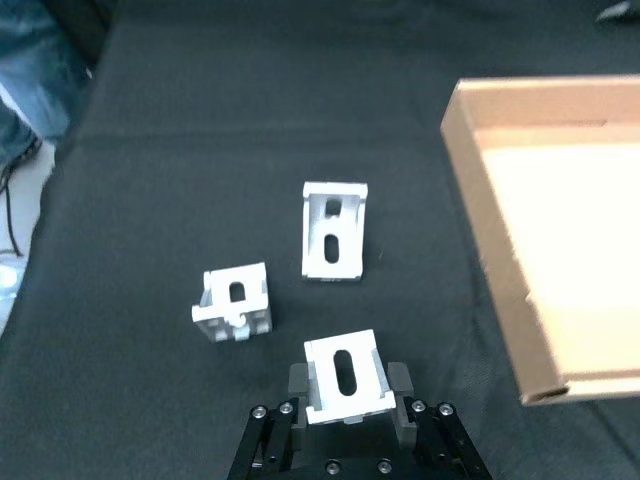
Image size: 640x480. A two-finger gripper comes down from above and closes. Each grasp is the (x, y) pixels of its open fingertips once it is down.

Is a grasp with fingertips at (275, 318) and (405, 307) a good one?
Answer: No

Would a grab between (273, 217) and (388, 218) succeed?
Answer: Yes

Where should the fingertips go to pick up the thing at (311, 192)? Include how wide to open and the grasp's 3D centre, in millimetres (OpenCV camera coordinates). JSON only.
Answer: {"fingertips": [[271, 235], [392, 227]], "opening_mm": 74, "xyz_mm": [8, -6, 238]}

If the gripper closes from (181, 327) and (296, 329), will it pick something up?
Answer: Yes

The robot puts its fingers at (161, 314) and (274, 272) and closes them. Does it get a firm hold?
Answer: No

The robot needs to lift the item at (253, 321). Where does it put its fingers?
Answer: [[165, 347], [310, 309]]

